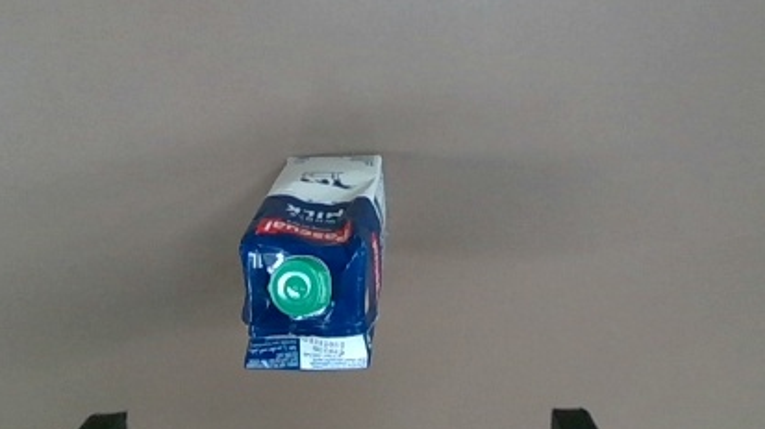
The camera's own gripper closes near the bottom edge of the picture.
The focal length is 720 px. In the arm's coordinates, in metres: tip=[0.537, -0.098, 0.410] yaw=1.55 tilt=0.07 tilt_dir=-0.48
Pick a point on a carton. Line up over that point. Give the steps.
Carton: pixel (315, 272)
Where the gripper would land: (385, 143)
Error right in the picture ~ -0.032 m
Error up in the picture ~ -0.038 m
Picture right, in the arm's axes = (cos(yaw), sin(yaw)) = (cos(1.55), sin(1.55)) = (0.021, 1.000)
Picture up, in the arm's axes = (-sin(yaw), cos(yaw)) = (-1.000, 0.021)
Move = error right * picture right + error up * picture up = -0.032 * (0.021, 1.000) + (-0.038) * (-1.000, 0.021) = (0.037, -0.033) m
Target = tip + move = (0.537, -0.098) + (0.037, -0.033) = (0.574, -0.131) m
Length of the move = sqrt(0.037**2 + (-0.033)**2) = 0.050 m
Lined up before moving (within 0.02 m)? 0.050 >= 0.02, so no
